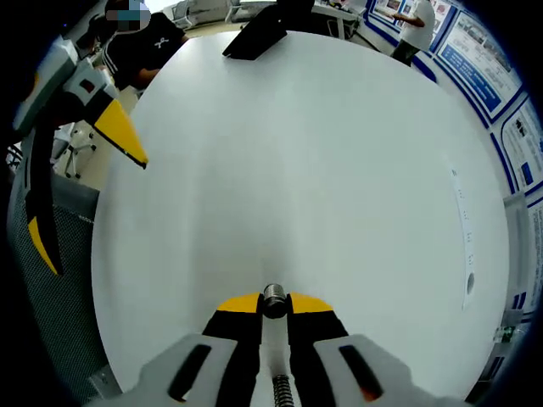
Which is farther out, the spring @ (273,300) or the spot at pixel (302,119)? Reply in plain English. I think the spot at pixel (302,119).
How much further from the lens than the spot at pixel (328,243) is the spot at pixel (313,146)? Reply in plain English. The spot at pixel (313,146) is 3.0 cm farther back.
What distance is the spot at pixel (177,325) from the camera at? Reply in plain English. Its depth is about 12.6 cm.
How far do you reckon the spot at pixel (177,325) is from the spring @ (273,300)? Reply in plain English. Looks like 11.1 cm.
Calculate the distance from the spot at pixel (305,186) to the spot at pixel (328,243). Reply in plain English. I'd say 5.9 cm.
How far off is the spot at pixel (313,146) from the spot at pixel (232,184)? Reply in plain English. Close to 9.8 cm.
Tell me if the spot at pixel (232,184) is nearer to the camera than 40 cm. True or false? True
